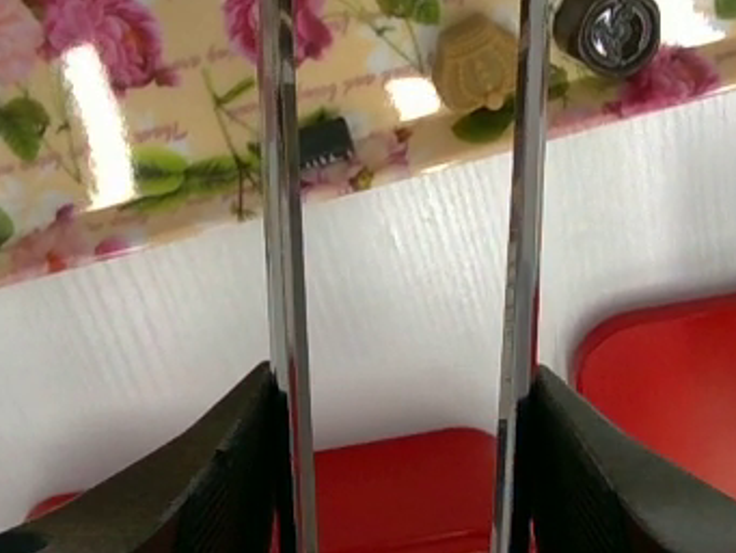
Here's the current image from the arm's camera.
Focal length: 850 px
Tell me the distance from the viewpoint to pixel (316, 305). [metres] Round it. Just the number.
0.28
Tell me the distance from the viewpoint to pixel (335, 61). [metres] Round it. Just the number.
0.24
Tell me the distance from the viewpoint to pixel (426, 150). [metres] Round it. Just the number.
0.24
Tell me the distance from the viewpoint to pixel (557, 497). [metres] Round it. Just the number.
0.11
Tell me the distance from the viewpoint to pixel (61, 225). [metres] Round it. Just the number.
0.26
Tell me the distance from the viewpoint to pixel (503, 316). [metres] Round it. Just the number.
0.28
